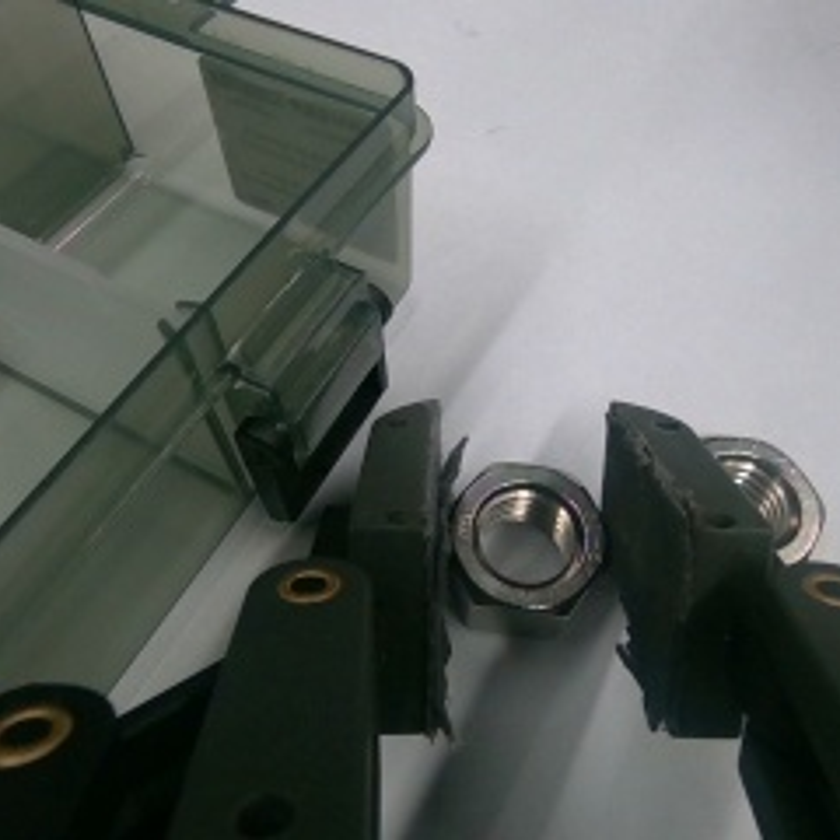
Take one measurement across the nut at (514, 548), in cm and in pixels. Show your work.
True span: about 1.7 cm
Endpoints: (454, 541), (600, 558)
Apparent span = sqrt((600 - 454)^2 + (558 - 541)^2) = 147 px
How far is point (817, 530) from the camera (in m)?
0.100
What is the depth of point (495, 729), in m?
0.100
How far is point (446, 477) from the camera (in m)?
0.111
